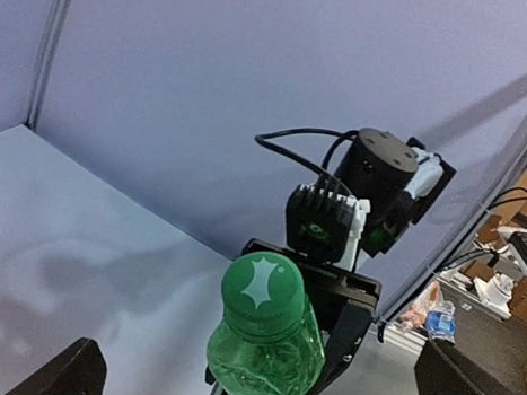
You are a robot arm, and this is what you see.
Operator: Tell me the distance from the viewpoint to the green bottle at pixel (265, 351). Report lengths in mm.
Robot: 143 millimeters
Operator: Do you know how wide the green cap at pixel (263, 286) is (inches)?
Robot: 1.2 inches
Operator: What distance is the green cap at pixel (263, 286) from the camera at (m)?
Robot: 0.128 meters
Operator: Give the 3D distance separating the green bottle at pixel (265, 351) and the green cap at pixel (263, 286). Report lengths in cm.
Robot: 3.7 centimeters
